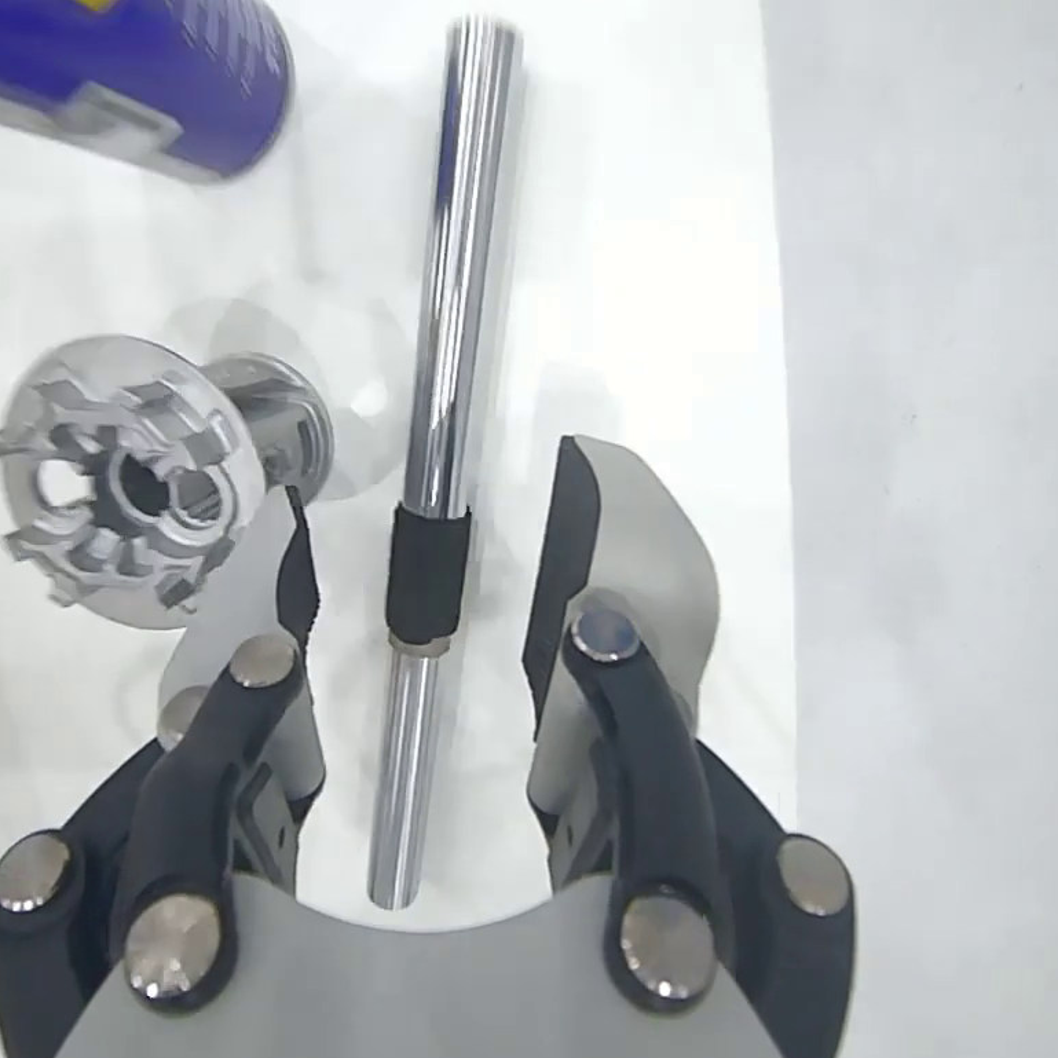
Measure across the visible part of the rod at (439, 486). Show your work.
Physical span ≈ 22.1 cm
Edge pixels: (391, 910), (492, 19)
Apparent span = √((492 - 391)² + (910 - 19)²) = 897 px
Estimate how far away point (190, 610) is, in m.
0.14
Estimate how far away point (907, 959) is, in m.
0.80
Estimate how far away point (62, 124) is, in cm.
11.1
